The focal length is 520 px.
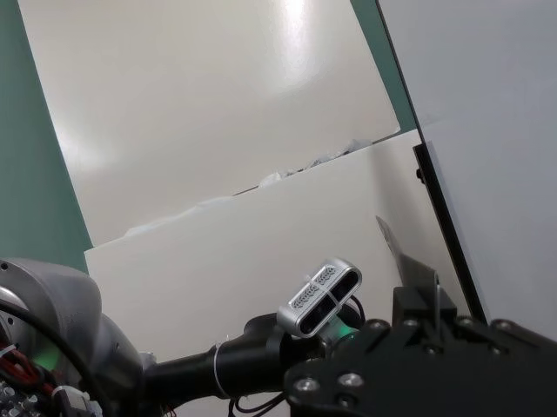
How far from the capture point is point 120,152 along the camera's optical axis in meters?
1.275

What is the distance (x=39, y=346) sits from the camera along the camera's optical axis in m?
0.414

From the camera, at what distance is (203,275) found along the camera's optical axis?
1081 millimetres

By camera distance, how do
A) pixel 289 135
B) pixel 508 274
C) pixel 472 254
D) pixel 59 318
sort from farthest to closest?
pixel 289 135
pixel 472 254
pixel 508 274
pixel 59 318

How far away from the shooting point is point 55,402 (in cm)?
32.7

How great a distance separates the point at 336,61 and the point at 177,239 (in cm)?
55.9

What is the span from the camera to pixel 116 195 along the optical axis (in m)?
1.266

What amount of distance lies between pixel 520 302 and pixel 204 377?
43.2 cm

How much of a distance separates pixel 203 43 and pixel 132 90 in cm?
20.5

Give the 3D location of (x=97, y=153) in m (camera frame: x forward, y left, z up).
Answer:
(1.280, 0.457, 0.151)

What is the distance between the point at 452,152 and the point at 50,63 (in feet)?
3.389

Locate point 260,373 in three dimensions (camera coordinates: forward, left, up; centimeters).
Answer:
(59.2, 2.8, -17.6)

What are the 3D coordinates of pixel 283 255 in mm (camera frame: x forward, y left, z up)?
(1067, 6, -82)

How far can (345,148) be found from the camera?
1154 mm

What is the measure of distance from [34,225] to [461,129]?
1.282 metres

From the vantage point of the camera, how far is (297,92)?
124.7cm

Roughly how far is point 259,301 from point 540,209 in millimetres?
622

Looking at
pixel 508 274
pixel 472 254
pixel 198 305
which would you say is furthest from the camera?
pixel 198 305

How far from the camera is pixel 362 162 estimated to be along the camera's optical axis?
41.95 inches

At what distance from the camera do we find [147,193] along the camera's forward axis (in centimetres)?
125.9

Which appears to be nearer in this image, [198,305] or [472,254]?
[472,254]

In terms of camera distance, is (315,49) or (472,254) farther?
(315,49)

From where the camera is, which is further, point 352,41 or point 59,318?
point 352,41
